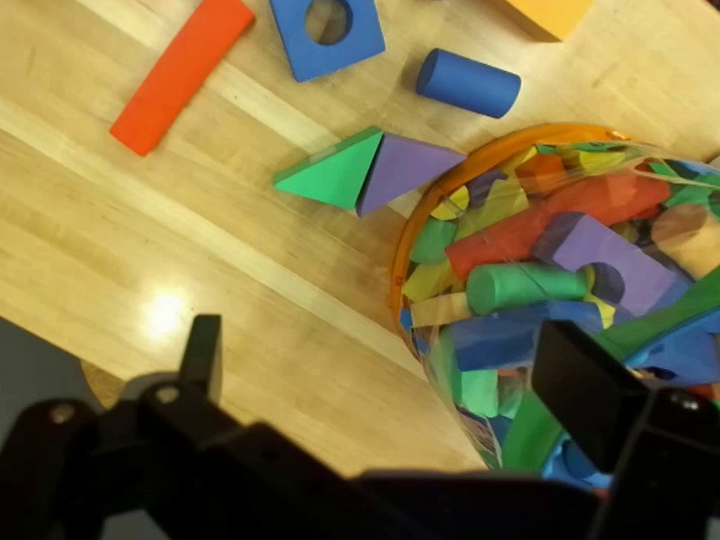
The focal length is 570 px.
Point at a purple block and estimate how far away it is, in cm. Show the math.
Location: (412, 162)
Edges: (386, 134), (413, 189)
Apparent span = √((413 − 386)² + (189 − 134)²) = 61 px
Real span ≈ 5.4 cm
Depth = focal length × real span ÷ apparent span = 570 × 5.4 ÷ 61 = 50.5 cm
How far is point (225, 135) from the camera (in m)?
0.517
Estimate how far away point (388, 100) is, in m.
0.508
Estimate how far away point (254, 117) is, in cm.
51.2
